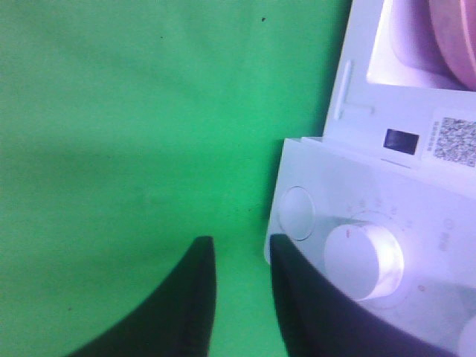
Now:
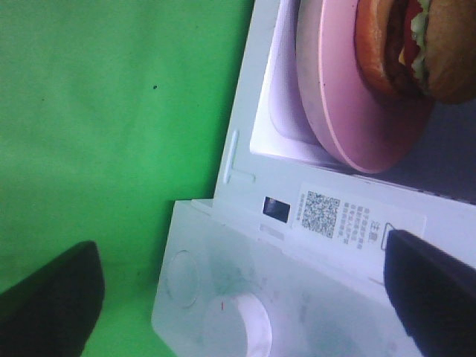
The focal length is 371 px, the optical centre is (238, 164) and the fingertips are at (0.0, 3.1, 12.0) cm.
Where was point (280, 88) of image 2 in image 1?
[402, 9]
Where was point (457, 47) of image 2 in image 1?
out of view
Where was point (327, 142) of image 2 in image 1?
[461, 65]
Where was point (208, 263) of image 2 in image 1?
[325, 197]
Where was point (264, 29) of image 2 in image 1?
out of view
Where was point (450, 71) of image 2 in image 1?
out of view
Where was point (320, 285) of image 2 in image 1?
[468, 210]
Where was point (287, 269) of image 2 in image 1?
[423, 198]
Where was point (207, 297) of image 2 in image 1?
[325, 229]
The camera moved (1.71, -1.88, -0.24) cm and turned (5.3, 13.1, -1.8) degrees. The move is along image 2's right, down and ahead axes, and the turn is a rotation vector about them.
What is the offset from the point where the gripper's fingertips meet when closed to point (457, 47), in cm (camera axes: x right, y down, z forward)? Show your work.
In image 1: out of view, so can't triangulate
Estimated depth ~ 25.1 cm
Right of the camera = (x - centre x) * depth / focal length = (457 - 238) * 25.1 / 371 = 14.8 cm
Down from the camera = (y - centre y) * depth / focal length = (47 - 164) * 25.1 / 371 = -7.9 cm
Offset = (right, down, depth) - fingertips = (14.8, -7.9, 25.1) - (0.0, 3.1, 12.0) = (14.8, -11.0, 13.1) cm
Between the fingers? no
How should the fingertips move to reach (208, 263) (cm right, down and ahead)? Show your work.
In image 1: (325, 197)
Lens distortion: small
With the camera's turn undone = (325, 197) rotated by (-5.3, -13.1, 1.8) degrees = (238, 232)
Shift in y = 232 - 263 = -31 px
Pixels from centre = 232 - 164 = 68 px
Depth = (focal length * move down - pixels from centre * move ahead) / shift = (371 * (-1.88) - 68 * (-0.24)) / (-31) = (-697.48 - (-16.32)) / (-31) = -681.16 / (-31) = 22.0 cm
Right of the camera = (x - centre x) * depth / focal length = (208 - 238) * 22.0 / 371 = -1.8 cm
Down from the camera = (y - centre y) * depth / focal length = (263 - 164) * 22.0 / 371 = 5.9 cm
Offset = (right, down, depth) - fingertips = (-1.8, 5.9, 22.0) - (0.0, 3.1, 12.0) = (-1.8, 2.8, 10.0) cm
Between the fingers? no
